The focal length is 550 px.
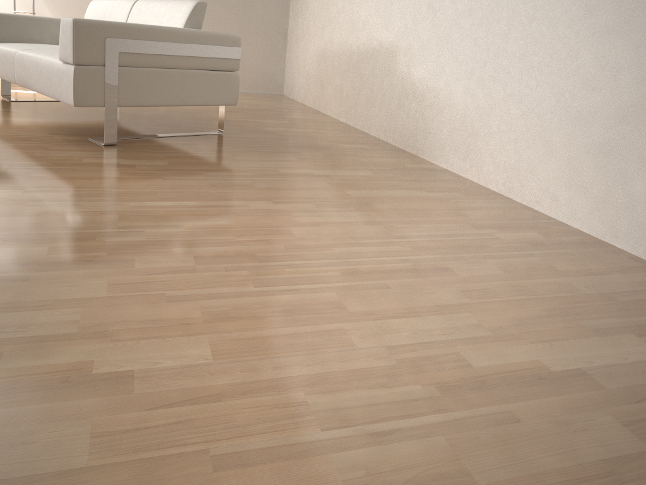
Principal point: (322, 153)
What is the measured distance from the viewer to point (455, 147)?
2.73 metres

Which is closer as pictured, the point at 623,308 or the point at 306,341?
the point at 306,341

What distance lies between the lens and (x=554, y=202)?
81.8 inches

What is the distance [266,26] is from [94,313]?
4.88 meters

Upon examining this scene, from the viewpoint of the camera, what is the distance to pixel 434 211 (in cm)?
203

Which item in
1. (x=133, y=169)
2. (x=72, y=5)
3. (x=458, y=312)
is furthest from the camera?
(x=72, y=5)

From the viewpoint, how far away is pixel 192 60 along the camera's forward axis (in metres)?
2.83

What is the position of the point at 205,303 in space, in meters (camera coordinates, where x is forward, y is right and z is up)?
(1.18, -0.25, -0.32)

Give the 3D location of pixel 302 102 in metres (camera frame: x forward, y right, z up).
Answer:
(5.23, -0.19, 0.49)

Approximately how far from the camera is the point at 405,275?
1.42m

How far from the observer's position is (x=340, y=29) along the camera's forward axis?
4301mm

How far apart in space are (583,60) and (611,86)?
162 millimetres

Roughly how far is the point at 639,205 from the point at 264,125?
7.86ft

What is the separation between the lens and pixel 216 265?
137cm

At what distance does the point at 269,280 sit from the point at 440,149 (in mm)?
1740

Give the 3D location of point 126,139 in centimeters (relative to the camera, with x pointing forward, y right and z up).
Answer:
(282, -100, 8)

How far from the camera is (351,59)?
408cm

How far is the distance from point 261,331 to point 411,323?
0.32 metres

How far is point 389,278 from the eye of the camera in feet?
4.56

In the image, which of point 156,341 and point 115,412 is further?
point 156,341

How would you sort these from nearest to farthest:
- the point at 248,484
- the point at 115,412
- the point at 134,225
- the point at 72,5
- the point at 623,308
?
the point at 248,484
the point at 115,412
the point at 623,308
the point at 134,225
the point at 72,5

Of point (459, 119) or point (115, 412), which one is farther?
point (459, 119)

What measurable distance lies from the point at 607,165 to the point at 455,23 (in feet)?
3.84
